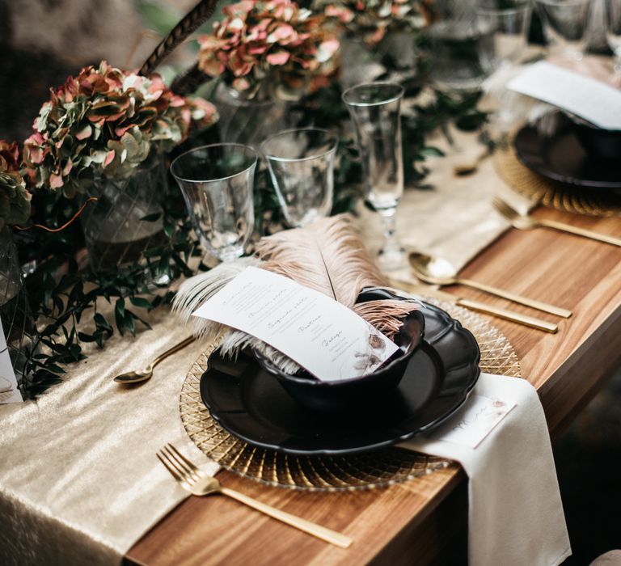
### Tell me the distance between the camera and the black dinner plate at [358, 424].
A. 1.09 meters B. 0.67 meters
A.

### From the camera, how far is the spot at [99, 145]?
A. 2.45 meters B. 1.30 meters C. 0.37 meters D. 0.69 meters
B.

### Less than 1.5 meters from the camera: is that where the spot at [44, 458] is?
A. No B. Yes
B.

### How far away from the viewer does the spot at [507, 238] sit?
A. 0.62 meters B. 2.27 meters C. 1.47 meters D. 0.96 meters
C.

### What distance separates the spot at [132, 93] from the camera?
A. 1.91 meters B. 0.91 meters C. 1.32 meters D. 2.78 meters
C.

